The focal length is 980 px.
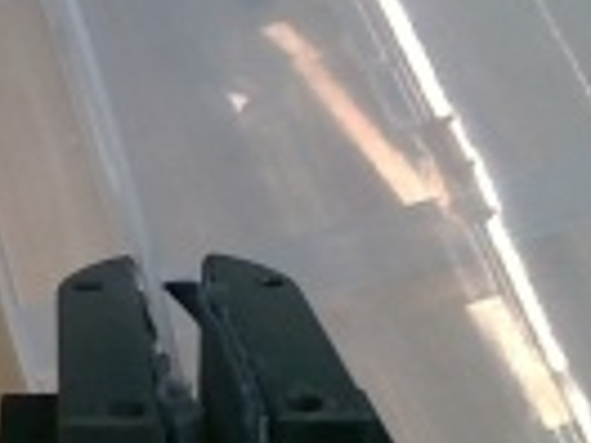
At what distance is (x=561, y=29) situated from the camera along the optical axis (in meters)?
0.246

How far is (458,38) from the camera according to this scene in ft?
0.798

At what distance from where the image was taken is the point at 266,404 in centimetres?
7.9

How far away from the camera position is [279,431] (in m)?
0.076

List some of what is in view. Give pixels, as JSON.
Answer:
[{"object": "box floor", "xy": [526, 69]}]
